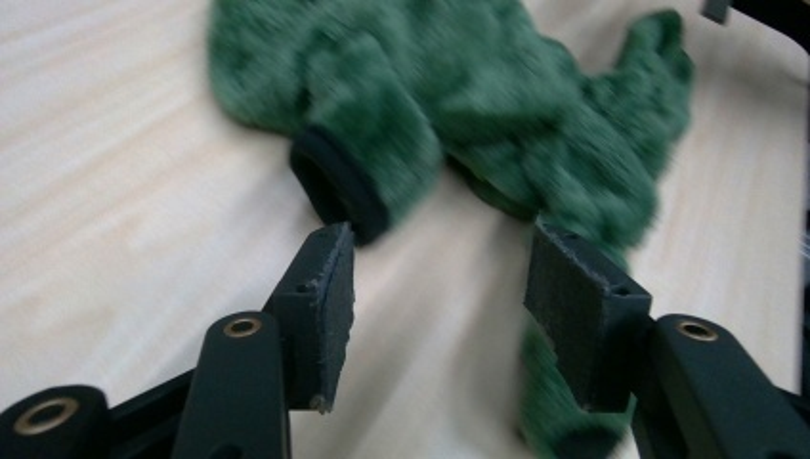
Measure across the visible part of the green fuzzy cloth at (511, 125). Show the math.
Real span ≈ 21.2 cm
Endpoints: (221, 106), (677, 137)
Span in the image = √((677 − 221)² + (137 − 106)²) = 457 px
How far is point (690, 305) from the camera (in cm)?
18.7
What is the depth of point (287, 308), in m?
0.072
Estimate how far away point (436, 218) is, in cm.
18.2
